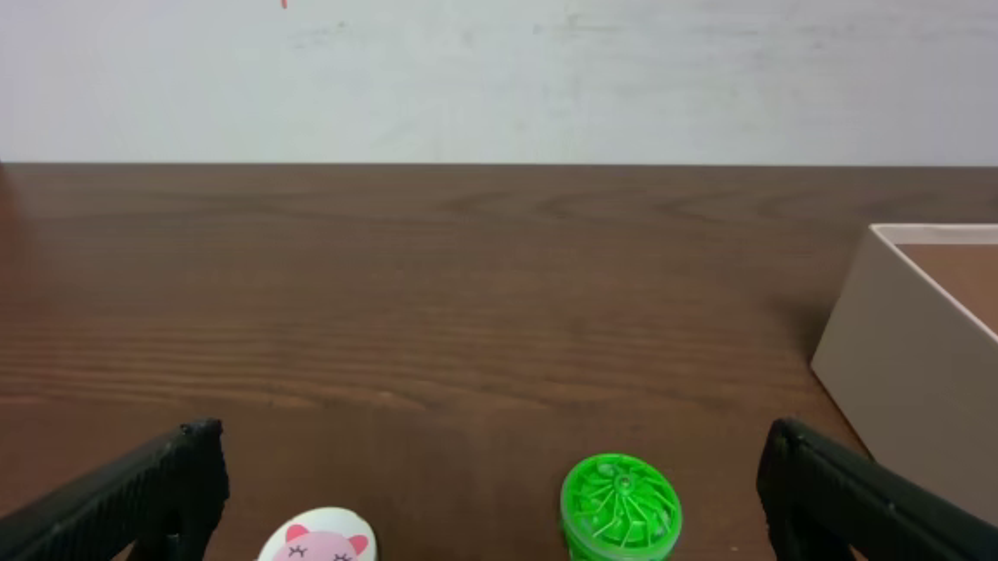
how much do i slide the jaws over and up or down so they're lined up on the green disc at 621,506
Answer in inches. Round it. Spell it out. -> Right by two inches; down by five inches.
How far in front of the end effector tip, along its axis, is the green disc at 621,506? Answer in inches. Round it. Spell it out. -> Four inches.
